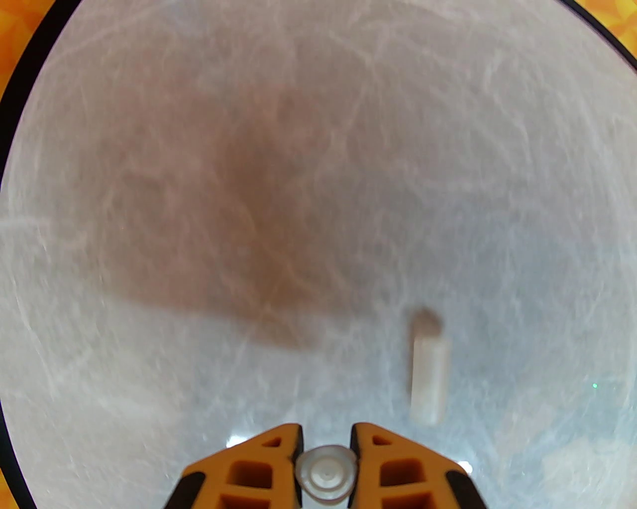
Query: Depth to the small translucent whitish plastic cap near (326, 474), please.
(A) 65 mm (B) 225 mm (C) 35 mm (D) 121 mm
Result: (A)
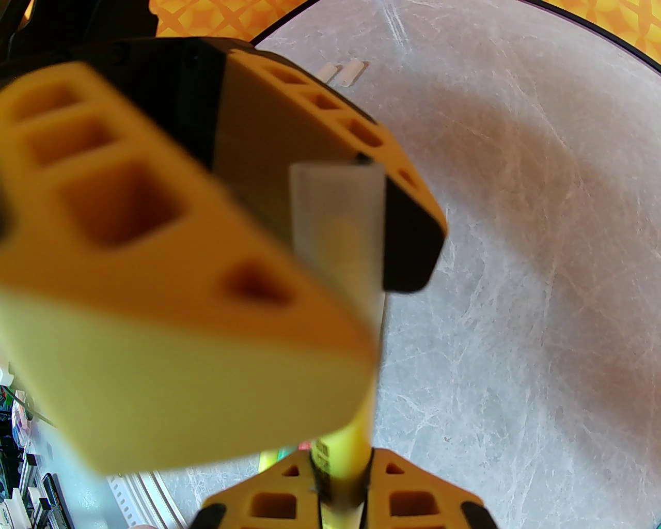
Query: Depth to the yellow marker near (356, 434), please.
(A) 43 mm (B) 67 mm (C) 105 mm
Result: (B)
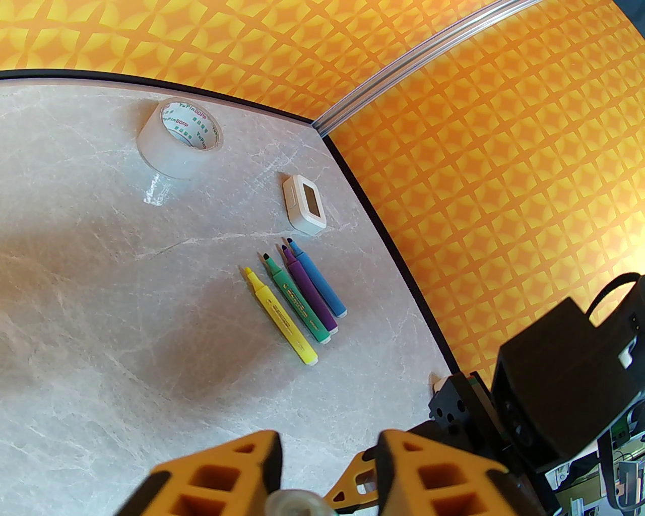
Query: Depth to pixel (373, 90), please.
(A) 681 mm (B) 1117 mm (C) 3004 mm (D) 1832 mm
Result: (A)
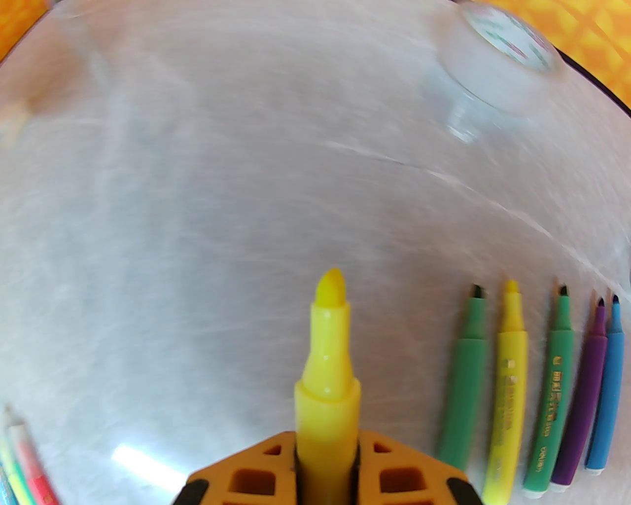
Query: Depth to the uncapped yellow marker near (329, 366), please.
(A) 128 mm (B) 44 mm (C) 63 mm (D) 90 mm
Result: (C)
